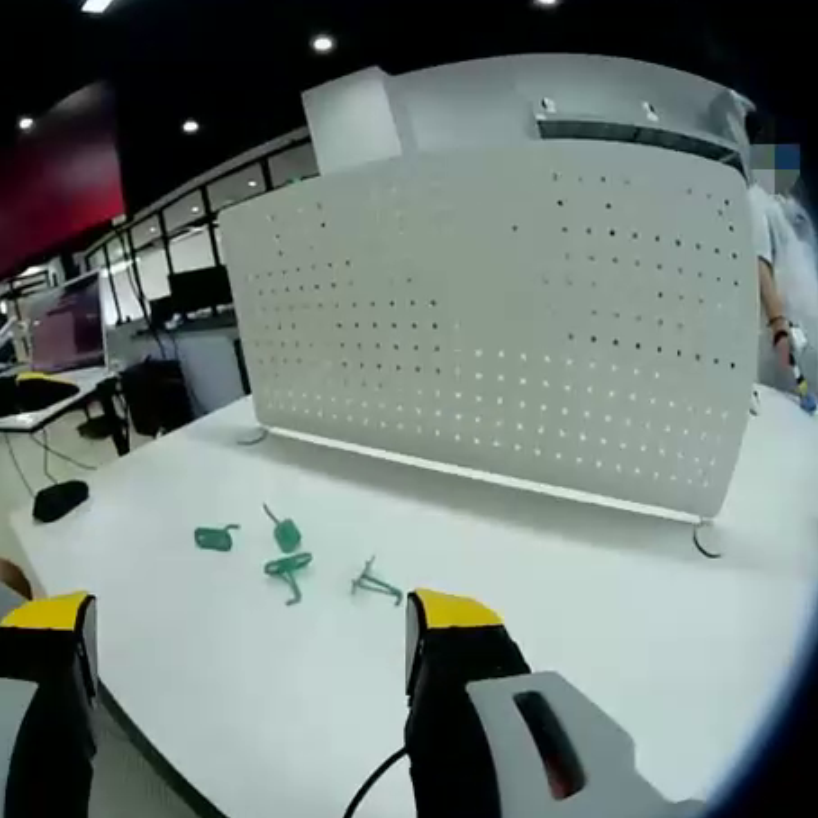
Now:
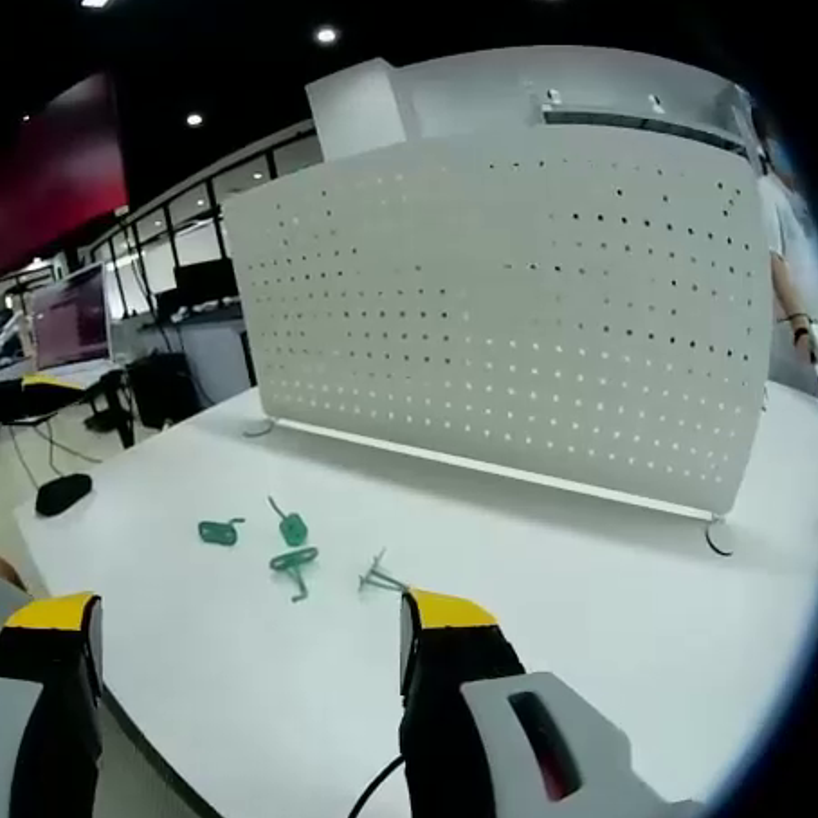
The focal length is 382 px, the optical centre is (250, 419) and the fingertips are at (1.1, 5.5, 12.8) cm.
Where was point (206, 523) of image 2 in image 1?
[202, 529]
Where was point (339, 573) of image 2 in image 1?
[332, 578]
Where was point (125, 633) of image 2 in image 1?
[123, 636]
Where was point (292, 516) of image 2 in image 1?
[286, 522]
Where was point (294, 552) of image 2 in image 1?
[288, 557]
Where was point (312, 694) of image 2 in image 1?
[307, 695]
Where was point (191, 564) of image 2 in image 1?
[187, 570]
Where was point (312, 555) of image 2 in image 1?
[306, 561]
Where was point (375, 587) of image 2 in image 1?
[367, 591]
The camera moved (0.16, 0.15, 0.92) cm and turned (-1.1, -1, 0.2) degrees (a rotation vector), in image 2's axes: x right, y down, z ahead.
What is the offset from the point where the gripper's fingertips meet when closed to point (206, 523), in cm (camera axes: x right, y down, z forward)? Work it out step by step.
In image 1: (202, 529)
Lens distortion: small
Corrected for the turn = (202, 529) rotated by (1.1, 1, -0.2) degrees = (209, 521)
Shift in x = 209 - 206 = 3 px, too small to triangulate
Estimated depth ≈ 38.0 cm
Right of the camera ≈ -4.6 cm
Down from the camera ≈ 10.6 cm
From the fingertips = (right, down, depth) - fingertips = (-4.6, 10.6, 38.0) - (1.1, 5.5, 12.8) = (-5.7, 5.1, 25.2) cm
If I closed now, would that point be between the fingertips? no
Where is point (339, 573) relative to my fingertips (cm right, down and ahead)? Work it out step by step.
In image 1: (332, 578)
Lens distortion: small
Corrected for the turn = (332, 578) rotated by (1.1, 1, -0.2) degrees = (339, 570)
Shift in y = 570 - 573 = -3 px, too small to triangulate
Estimated depth ≈ 30.7 cm
Right of the camera ≈ 7.7 cm
Down from the camera ≈ 13.4 cm
From the fingertips = (right, down, depth) - fingertips = (7.7, 13.4, 30.7) - (1.1, 5.5, 12.8) = (6.6, 7.9, 17.9) cm
If I closed now, would that point be between the fingertips? no
